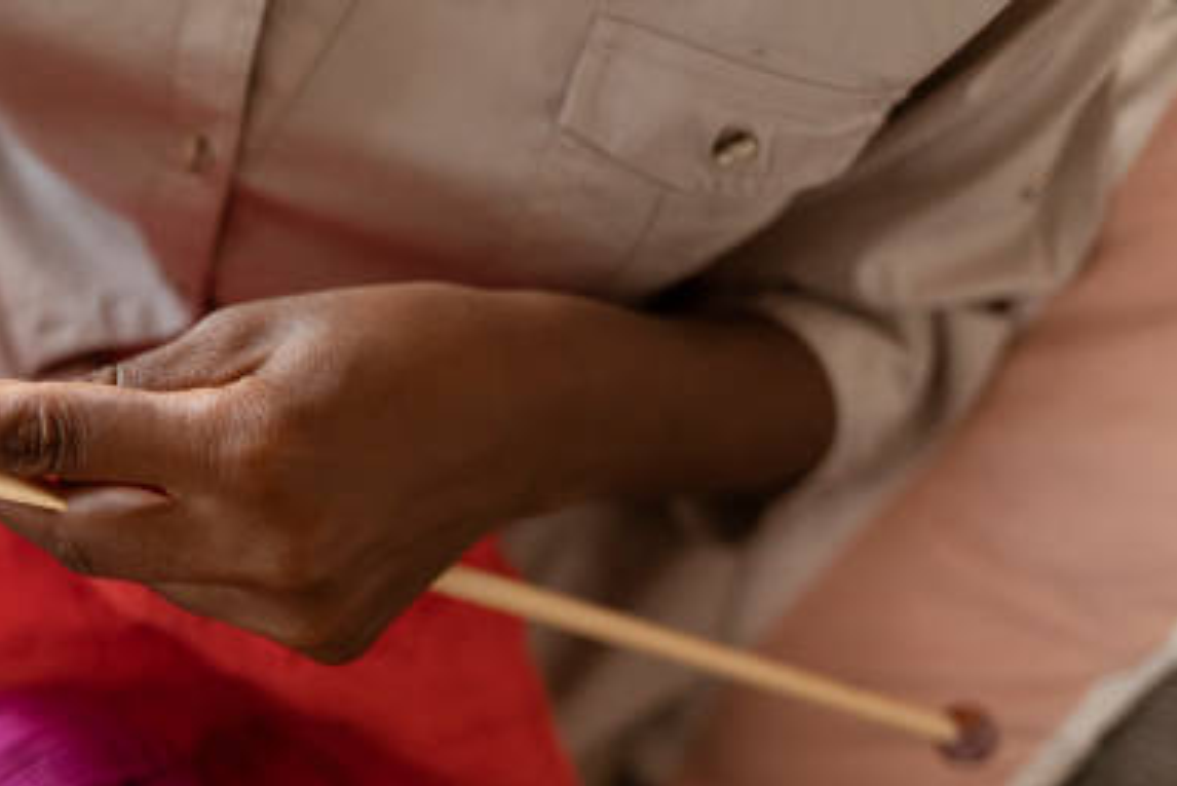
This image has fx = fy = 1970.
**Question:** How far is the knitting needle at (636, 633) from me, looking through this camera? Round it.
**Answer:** 45 centimeters.

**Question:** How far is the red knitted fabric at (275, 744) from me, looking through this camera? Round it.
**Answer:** 52 centimeters.

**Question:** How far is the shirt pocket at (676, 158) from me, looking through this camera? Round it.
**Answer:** 43 centimeters.

